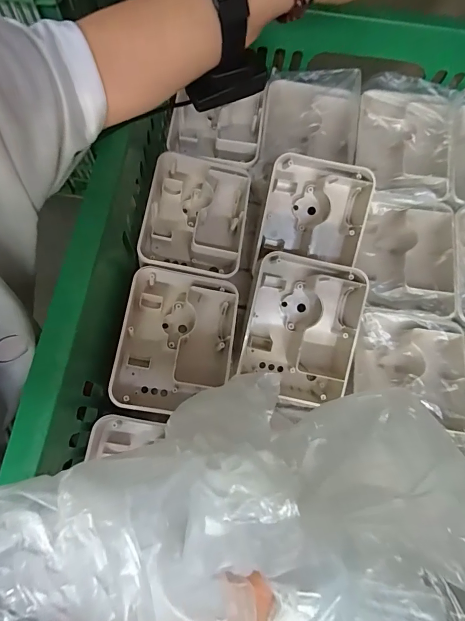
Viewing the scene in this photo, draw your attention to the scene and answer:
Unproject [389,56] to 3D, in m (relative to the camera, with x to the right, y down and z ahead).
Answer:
(0.163, -0.271, 0.399)

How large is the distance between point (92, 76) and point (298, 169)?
21.1 centimetres

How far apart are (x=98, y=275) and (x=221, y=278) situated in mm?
118

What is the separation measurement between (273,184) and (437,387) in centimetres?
25.1

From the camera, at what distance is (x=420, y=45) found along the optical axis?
38.7cm

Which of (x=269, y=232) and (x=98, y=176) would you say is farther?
(x=269, y=232)

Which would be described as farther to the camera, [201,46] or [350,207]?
[350,207]

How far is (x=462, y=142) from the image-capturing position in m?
0.445

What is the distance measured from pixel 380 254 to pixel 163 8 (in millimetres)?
307

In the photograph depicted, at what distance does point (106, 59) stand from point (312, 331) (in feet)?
0.969

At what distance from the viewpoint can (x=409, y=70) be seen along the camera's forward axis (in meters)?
0.409

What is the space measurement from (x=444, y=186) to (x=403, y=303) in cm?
13.8

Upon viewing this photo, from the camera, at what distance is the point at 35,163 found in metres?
0.236

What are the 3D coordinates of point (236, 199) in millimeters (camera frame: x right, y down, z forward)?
(1, -126, 410)

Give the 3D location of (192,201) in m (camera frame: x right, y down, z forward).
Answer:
(-0.047, -0.122, 0.406)

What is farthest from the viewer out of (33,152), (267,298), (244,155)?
(244,155)

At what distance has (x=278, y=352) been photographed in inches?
14.74

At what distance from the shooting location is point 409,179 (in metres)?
0.403

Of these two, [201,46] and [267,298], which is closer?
[201,46]

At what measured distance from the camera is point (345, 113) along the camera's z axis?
405mm

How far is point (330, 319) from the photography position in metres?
0.380

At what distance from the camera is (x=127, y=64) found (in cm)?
27.7

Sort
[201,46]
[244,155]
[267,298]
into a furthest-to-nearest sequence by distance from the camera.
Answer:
[244,155] → [267,298] → [201,46]
